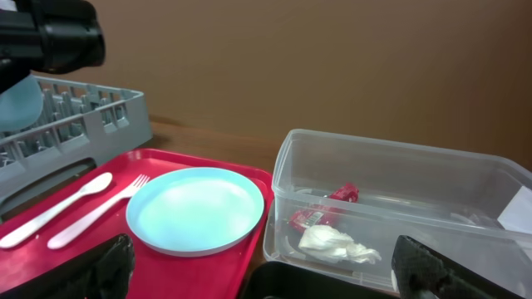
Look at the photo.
(1) How far left or right of the fingertips is the white tissue at (327, 244)? Report lengths in mm.
Solution: 70 millimetres right.
(2) how far away is the white tissue at (327, 244) from the camera in this shot
Report lengths in mm.
Solution: 295 millimetres.
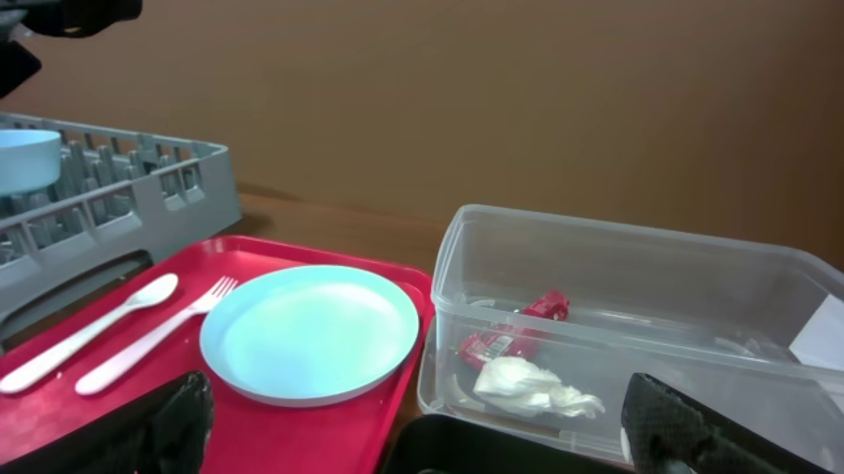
(3) How far left or right of the fingertips is the white tissue at (520, 387)? Report lengths in mm.
Solution: 70 millimetres right.
(4) how far away is the white tissue at (520, 387) from the camera in this shot
Report lengths in mm.
Solution: 294 millimetres.
